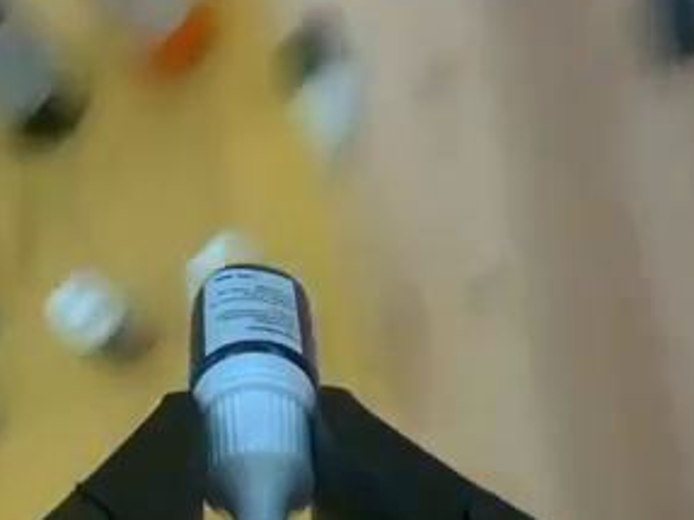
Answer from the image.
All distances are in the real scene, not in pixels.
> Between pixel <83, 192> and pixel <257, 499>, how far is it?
Looks like 22.0 cm.
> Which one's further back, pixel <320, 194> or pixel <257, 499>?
Pixel <320, 194>.
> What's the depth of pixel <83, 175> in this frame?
It's 28.7 cm away.
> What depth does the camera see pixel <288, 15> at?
It's roughly 30.1 cm from the lens.
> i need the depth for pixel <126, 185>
28.2 cm or so.
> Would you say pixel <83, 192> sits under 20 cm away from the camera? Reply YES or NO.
NO
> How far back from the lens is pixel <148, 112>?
Somewhere near 29.4 cm.
